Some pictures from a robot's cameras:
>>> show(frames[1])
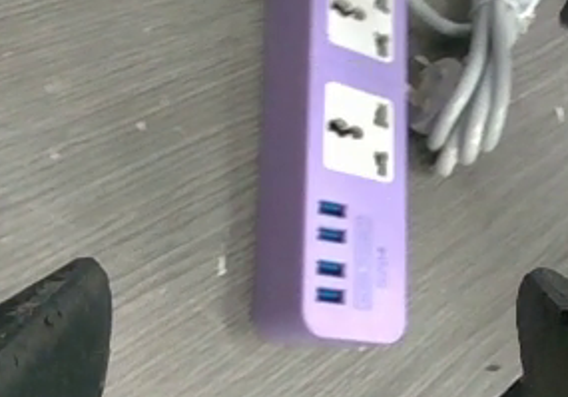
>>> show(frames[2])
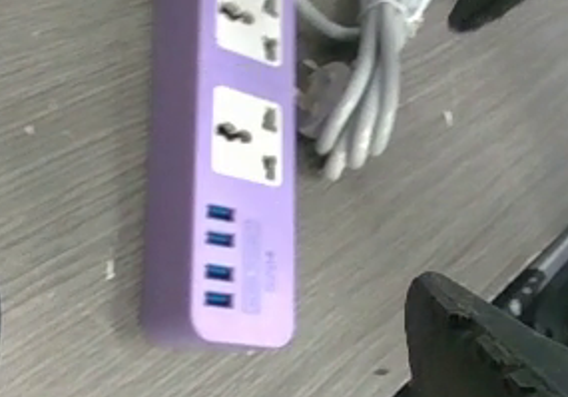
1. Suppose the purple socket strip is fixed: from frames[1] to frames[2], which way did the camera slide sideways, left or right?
right
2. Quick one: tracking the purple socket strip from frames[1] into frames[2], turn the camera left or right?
left
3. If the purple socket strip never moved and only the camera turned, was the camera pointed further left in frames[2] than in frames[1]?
no
